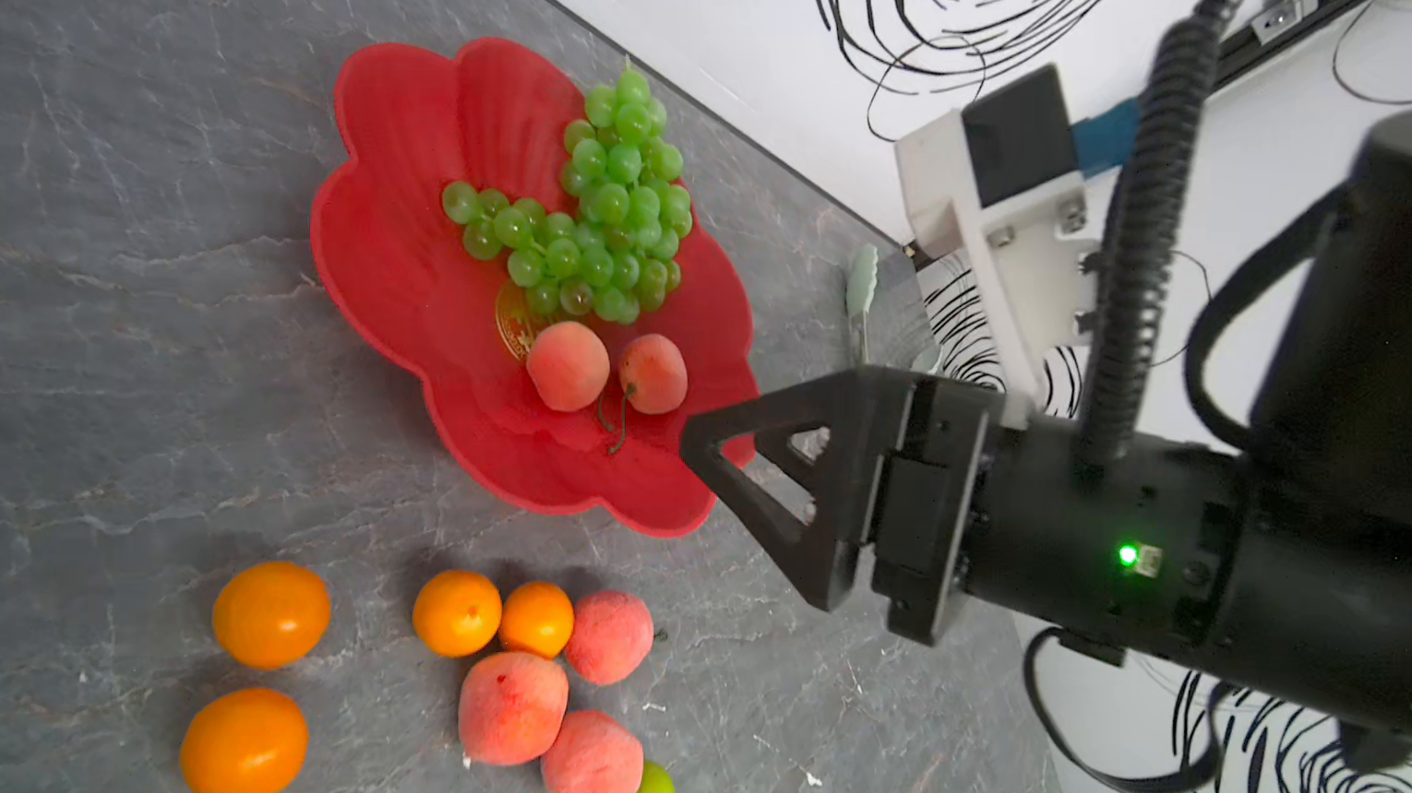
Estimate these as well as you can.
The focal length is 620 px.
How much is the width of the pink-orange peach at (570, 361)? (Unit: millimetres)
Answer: Roughly 39 mm.
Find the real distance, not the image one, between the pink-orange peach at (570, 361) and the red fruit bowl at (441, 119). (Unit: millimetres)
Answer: Roughly 126 mm.
